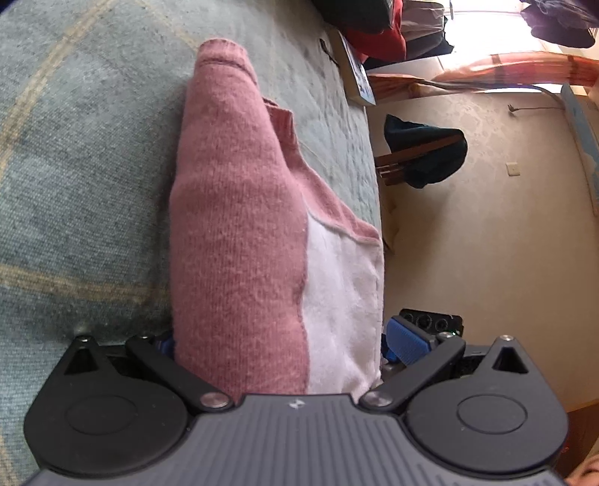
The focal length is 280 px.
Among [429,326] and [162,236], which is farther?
[429,326]

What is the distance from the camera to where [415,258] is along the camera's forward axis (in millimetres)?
1536

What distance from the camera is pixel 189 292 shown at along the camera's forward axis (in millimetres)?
96

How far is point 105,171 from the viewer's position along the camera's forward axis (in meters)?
0.088

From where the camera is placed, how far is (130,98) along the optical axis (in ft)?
0.315

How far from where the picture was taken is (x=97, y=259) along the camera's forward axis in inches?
3.34

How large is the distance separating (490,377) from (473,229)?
5.409 ft

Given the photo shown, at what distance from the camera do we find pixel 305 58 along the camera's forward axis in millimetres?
307

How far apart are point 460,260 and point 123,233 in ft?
5.413

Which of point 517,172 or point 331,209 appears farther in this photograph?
point 517,172

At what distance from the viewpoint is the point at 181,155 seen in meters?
0.106

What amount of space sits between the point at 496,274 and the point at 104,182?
1715mm

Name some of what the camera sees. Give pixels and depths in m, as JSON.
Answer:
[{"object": "book", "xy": [356, 71], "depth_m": 0.569}]

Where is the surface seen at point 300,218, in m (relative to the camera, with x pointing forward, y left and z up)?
(0.124, -0.001, 0.015)

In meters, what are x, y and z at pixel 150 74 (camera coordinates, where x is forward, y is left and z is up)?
(0.105, 0.074, 0.090)

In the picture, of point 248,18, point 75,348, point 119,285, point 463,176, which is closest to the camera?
point 75,348

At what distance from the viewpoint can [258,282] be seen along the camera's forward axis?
10.2 centimetres

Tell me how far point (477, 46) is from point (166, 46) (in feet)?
7.540
